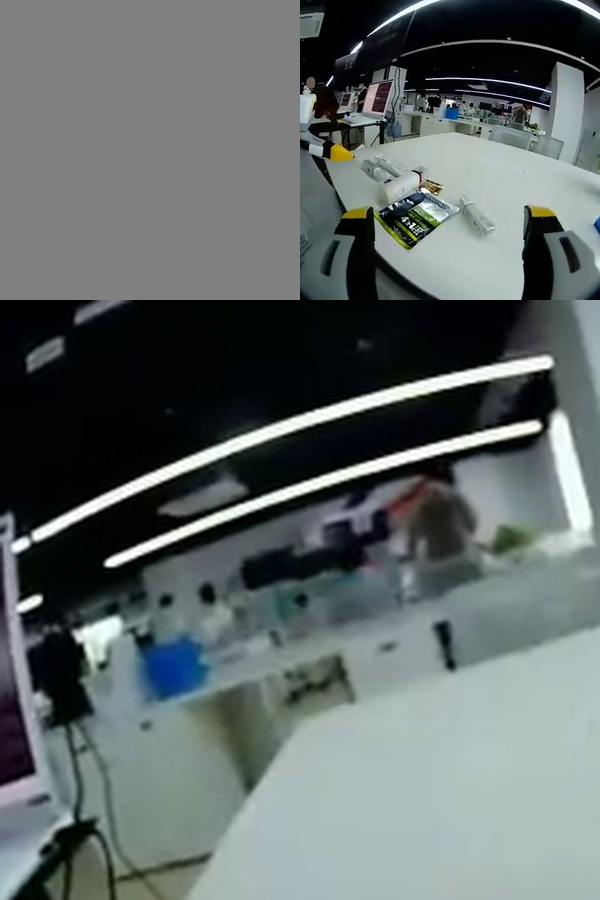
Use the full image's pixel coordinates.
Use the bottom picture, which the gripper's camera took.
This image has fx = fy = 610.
Q: Tell me the distance between the camera and the spot at <392, 387>. In metres, please. Leave out the unit.
A: 4.64
Q: What's the z-distance of the spot at <592, 384> from the camera? In metres, please. Leave out the unit.
A: 2.46
Q: Give the 3D distance separating the spot at <351, 462> and the spot at <426, 528>. In metres, please. Leave out the unit.
A: 1.50
Q: The spot at <265, 579> is how far from the camera? In metres, please. Leave out the unit.
A: 5.62
Q: Looking at this photo, is the spot at <351, 462> farther from the camera than the spot at <323, 826>? Reply YES or NO.
A: YES
Q: Work out how far the spot at <446, 683> is from the camera's viewpoint. In metres, please. Leave out the unit.
A: 1.07
Q: Give me the depth of the spot at <426, 528>. In metres, please. Leave out the unit.
A: 4.16
